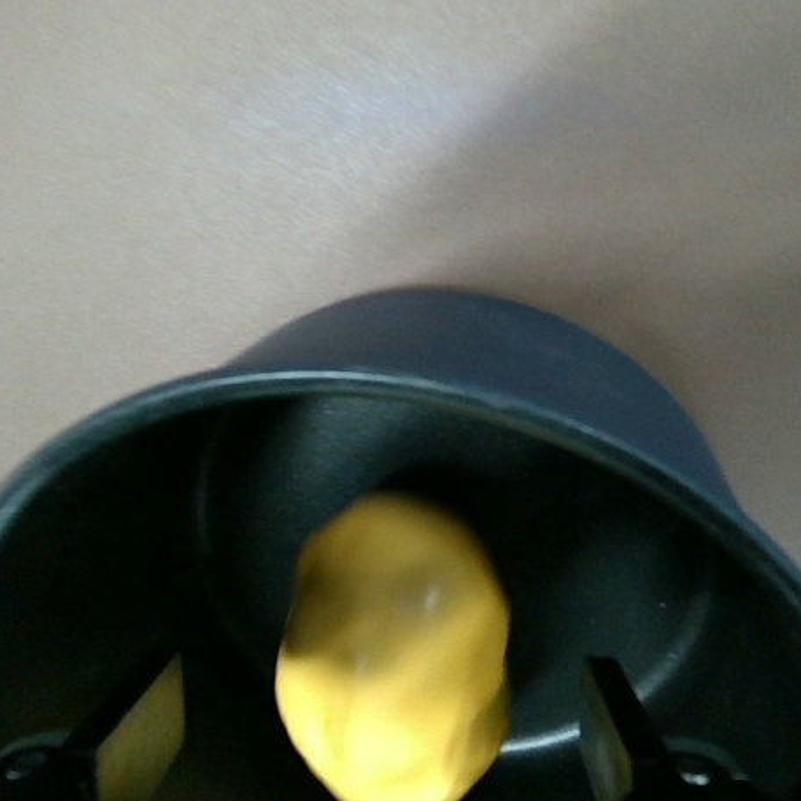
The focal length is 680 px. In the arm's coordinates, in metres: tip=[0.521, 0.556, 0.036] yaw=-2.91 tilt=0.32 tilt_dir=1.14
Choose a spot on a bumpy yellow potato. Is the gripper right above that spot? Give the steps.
Bumpy yellow potato: at (393, 679)
Where the gripper would land: (387, 670)
Error right in the image: about 0.004 m
Error up in the image: about 0.008 m
Image right, in the arm's axes = (cos(yaw), sin(yaw)) = (cos(-2.91), sin(-2.91)) = (-0.973, -0.230)
Image up, in the arm's axes = (-sin(yaw), cos(yaw)) = (0.230, -0.973)
Move = error right * image right + error up * image up = 0.004 * (-0.973, -0.230) + 0.008 * (0.230, -0.973) = (-0.002, -0.009) m
New position = tip + move = (0.521, 0.556) + (-0.002, -0.009) = (0.519, 0.547) m
Length of the move = sqrt((-0.002)^2 + (-0.009)^2) = 0.009 m
Lined up (within 0.02 m)? 0.009 < 0.02, so yes
